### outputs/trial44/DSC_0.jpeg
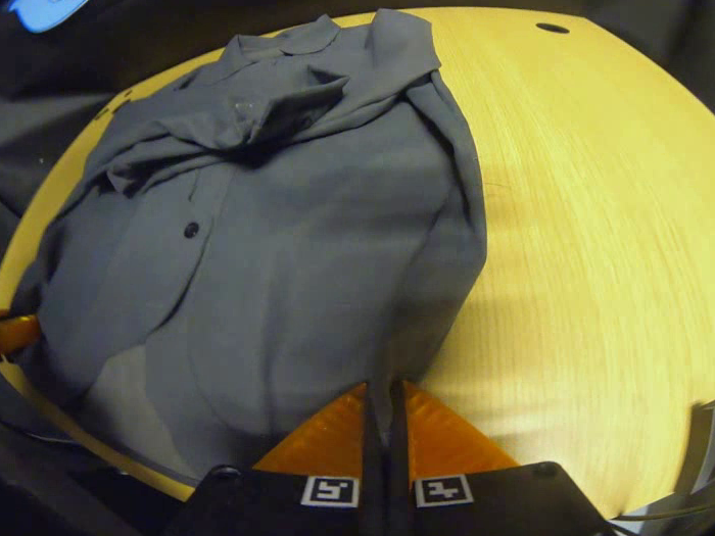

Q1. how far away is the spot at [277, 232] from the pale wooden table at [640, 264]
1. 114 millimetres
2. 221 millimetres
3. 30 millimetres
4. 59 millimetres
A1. 2.

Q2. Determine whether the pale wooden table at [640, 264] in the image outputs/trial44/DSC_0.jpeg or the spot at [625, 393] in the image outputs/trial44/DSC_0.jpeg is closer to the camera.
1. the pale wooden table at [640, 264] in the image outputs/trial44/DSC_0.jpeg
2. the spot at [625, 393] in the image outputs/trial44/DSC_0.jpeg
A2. 2.

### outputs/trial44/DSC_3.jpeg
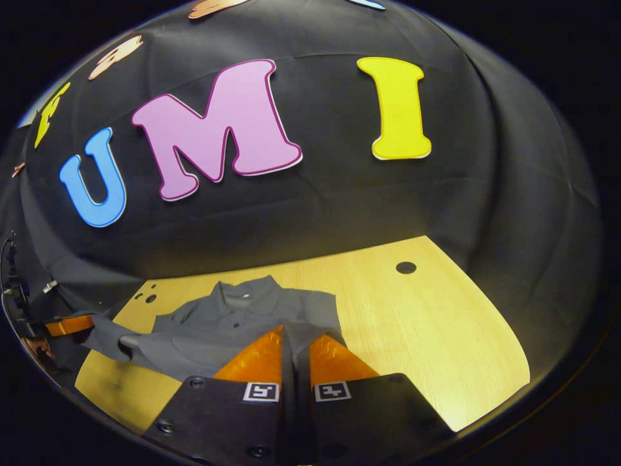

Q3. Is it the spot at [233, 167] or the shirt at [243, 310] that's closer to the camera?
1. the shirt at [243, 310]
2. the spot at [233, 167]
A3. 2.

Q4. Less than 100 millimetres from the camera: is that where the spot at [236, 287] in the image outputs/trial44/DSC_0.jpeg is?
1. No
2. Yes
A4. 1.

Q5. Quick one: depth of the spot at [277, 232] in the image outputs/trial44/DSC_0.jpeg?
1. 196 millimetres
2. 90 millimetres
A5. 1.

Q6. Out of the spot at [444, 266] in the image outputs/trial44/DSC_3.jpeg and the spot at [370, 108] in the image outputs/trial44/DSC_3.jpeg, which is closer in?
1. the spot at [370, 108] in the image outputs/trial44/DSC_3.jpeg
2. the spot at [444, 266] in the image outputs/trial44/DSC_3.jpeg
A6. 1.

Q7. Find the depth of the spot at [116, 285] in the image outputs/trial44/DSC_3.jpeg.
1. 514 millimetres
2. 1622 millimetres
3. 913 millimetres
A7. 1.

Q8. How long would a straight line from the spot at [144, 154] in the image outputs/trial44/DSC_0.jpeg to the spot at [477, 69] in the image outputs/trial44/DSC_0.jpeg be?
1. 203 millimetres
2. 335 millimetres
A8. 2.

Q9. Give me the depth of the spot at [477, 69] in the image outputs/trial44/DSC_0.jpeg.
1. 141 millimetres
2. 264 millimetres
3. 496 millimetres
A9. 2.

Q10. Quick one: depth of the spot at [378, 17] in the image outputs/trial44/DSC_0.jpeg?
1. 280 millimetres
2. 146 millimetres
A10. 1.

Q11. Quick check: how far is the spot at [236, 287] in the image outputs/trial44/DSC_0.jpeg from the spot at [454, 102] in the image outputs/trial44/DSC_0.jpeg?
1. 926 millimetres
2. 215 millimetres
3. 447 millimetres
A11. 2.

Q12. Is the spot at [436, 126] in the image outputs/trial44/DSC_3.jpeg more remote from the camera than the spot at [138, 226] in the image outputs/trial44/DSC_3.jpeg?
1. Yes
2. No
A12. 2.

